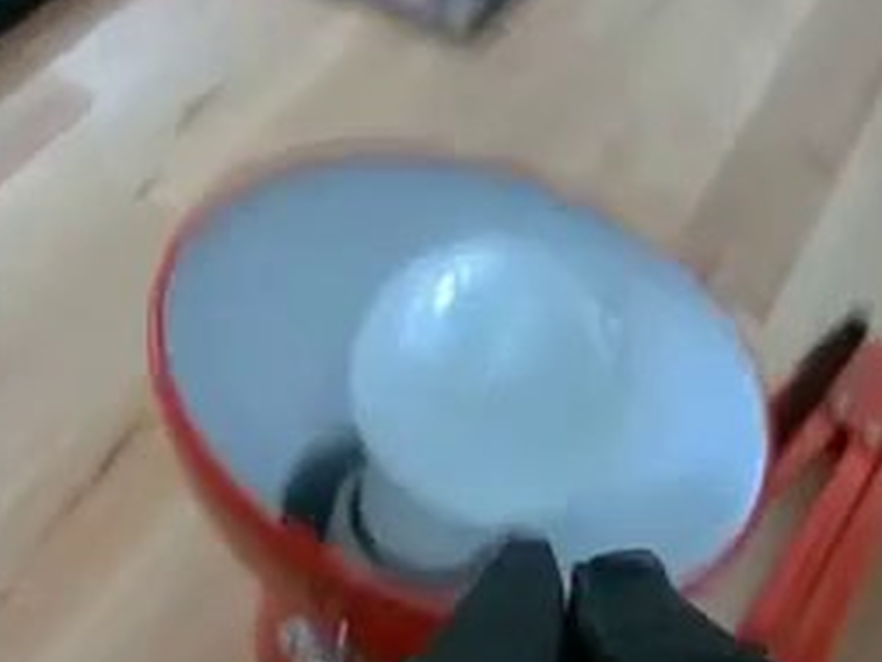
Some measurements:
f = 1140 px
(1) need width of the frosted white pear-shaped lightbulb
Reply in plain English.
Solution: Approximately 5.5 cm.
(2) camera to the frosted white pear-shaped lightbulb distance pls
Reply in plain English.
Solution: Its depth is about 21.3 cm.
